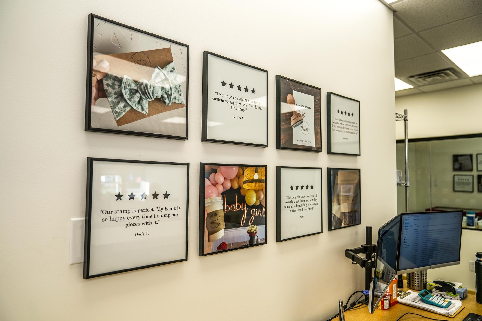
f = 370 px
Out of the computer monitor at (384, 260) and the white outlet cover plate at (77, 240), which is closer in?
The white outlet cover plate

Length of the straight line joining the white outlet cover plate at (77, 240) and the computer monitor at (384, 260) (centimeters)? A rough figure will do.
~120 cm

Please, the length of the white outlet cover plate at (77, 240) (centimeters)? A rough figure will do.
~12 cm

